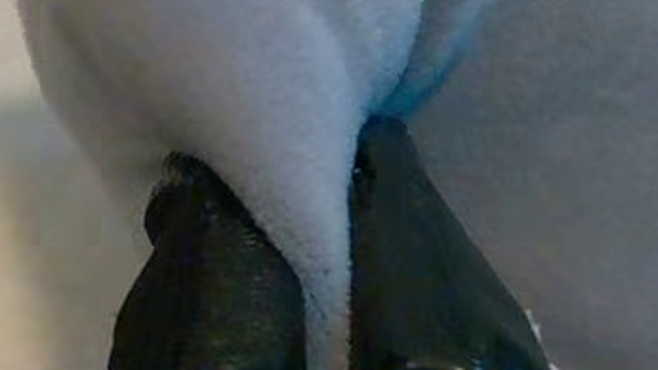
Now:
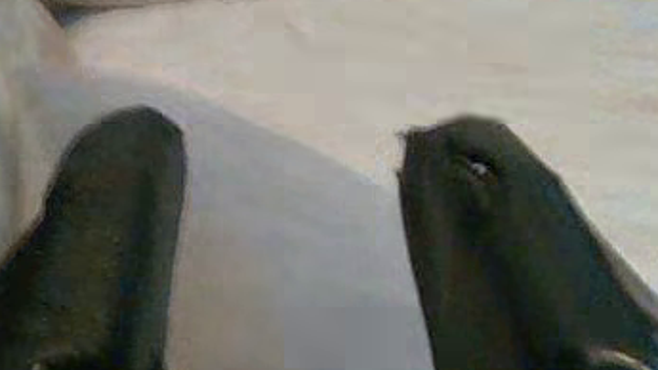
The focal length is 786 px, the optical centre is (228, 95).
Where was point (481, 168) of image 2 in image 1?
on the gripper
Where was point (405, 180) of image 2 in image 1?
on the gripper
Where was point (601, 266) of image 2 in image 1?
on the gripper
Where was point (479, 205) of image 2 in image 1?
on the gripper
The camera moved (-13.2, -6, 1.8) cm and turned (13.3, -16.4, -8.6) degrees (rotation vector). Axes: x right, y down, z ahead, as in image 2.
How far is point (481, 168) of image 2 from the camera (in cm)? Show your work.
In image 1: it moves with the camera, so can't triangulate
Depth ≈ 8.3 cm
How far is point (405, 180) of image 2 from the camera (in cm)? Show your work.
In image 1: it moves with the camera, so can't triangulate
Depth ≈ 9.7 cm
